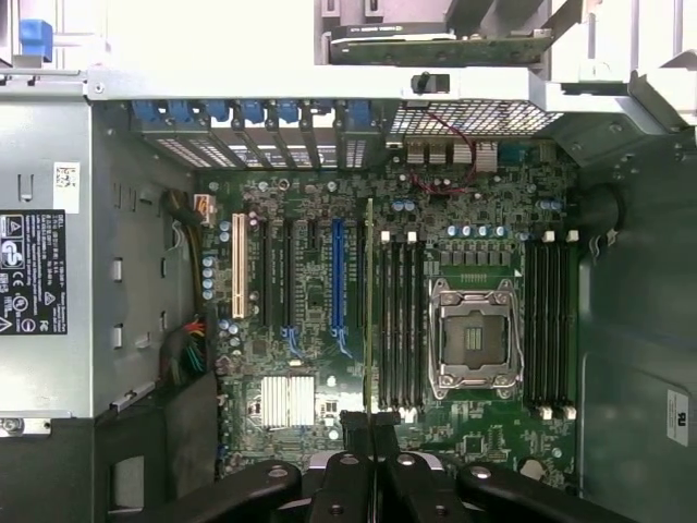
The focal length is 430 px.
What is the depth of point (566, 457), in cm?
36.8
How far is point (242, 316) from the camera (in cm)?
34.9
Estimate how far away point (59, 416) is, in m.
0.218
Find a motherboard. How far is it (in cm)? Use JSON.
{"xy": [443, 293], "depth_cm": 36.2}
